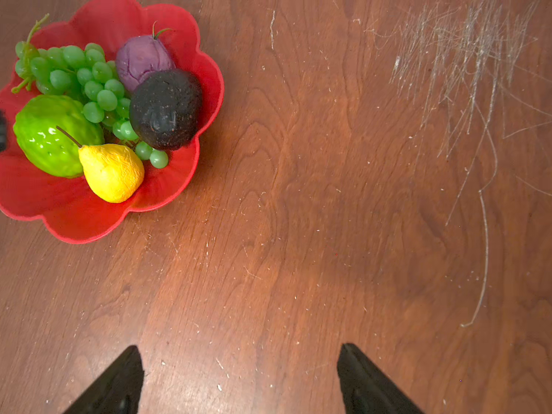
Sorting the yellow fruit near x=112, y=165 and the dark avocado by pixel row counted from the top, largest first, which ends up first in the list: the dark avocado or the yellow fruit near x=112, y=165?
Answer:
the yellow fruit
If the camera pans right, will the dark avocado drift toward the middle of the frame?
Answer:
no
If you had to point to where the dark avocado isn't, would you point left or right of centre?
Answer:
right
